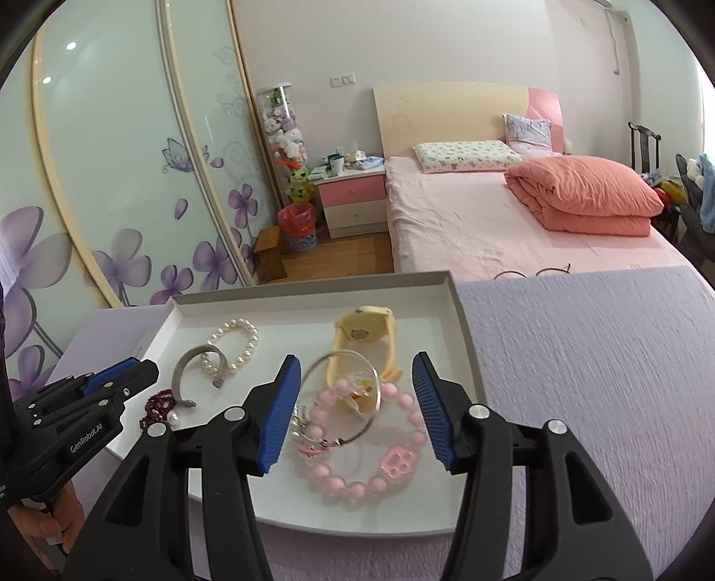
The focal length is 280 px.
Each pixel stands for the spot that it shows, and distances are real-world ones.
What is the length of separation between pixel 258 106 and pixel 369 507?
7.247ft

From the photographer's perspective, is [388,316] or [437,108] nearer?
[388,316]

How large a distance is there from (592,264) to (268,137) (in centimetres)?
199.3

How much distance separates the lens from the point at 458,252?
84.0 centimetres

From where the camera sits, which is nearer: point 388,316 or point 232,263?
point 388,316

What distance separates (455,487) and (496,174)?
1.635m

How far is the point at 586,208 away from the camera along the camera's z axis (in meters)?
0.729

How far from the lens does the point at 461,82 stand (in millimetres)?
1426

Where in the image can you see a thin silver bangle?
[377, 389]

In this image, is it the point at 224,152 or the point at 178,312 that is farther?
the point at 224,152

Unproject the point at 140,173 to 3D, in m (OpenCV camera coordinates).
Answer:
(-0.869, -0.472, 0.781)

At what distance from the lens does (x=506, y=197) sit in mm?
1122

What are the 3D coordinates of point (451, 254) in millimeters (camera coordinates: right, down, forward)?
(301, -114, 838)

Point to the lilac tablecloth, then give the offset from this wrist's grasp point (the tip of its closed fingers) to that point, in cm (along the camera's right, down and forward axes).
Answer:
[581, 380], offset (18.0, 3.6, 2.9)

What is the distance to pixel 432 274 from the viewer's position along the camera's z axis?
9.73 inches

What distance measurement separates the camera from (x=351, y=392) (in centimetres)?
16.8

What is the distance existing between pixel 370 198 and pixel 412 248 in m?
0.965

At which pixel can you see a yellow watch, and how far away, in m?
(362,324), 0.216 m

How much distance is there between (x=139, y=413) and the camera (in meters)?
0.195

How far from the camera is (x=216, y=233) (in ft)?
4.360

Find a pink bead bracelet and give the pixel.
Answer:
(397,463)
